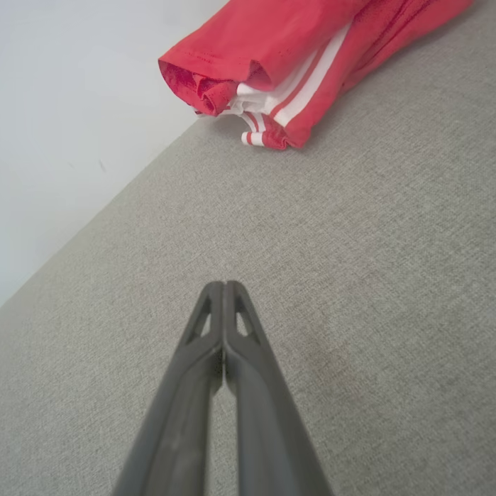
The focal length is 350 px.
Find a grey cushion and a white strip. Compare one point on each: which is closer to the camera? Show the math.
Grey cushion: pixel (453, 247), depth ≈ 13.4 cm
White strip: pixel (298, 103), depth ≈ 19.4 cm
Compare the depths: 13.4 < 19.4
Closer: grey cushion
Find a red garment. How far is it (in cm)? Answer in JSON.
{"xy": [267, 64], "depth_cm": 17.8}
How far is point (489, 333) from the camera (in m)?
0.114
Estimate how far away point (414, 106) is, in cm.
18.5
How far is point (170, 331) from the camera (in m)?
0.193
